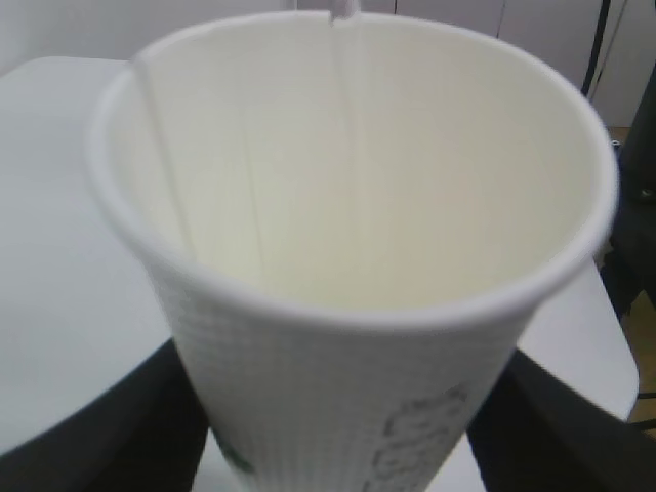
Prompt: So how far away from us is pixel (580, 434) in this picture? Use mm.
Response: 74 mm

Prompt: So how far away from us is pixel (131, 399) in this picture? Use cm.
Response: 8.6 cm

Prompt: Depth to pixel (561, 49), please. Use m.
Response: 1.368 m

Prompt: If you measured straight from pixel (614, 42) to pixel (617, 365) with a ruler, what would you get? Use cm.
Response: 146.5 cm

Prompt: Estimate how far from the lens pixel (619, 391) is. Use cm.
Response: 27.7 cm

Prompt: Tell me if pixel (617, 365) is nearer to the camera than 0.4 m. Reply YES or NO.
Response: YES

